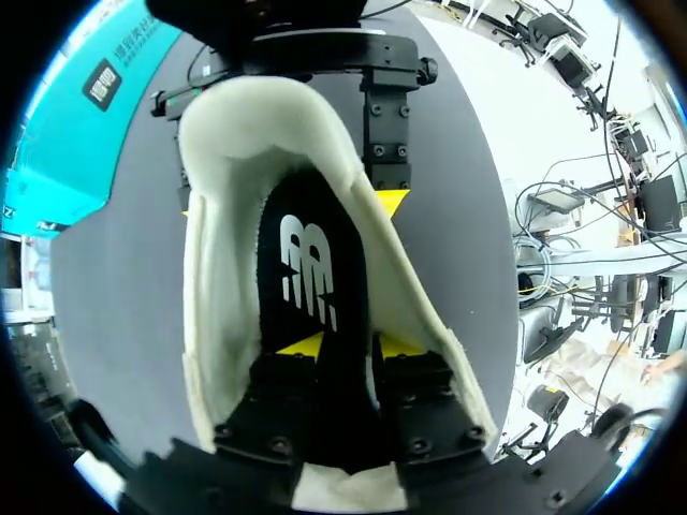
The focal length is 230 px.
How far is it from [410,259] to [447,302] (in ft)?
0.148

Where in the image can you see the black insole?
(311,269)

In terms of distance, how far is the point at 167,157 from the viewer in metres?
0.146

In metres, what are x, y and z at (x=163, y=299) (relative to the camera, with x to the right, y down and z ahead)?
(-0.151, 0.038, 0.137)

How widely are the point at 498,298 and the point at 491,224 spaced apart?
66 millimetres

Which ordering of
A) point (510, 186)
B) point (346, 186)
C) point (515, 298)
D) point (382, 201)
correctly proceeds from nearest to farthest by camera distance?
1. point (346, 186)
2. point (382, 201)
3. point (515, 298)
4. point (510, 186)

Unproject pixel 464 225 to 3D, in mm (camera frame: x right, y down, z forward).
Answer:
(94, -22, 166)

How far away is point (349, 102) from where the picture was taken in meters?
0.166

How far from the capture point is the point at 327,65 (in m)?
0.069

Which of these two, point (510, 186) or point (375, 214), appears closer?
point (375, 214)

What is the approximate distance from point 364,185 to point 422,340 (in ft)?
0.226

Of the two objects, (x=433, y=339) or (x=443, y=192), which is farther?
(x=443, y=192)

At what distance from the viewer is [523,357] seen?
610mm

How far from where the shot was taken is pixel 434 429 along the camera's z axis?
48 mm

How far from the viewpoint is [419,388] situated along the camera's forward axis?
69 millimetres

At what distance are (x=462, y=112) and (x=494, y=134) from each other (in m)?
1.298

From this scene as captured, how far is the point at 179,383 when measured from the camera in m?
0.131

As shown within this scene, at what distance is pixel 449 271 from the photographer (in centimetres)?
16.1
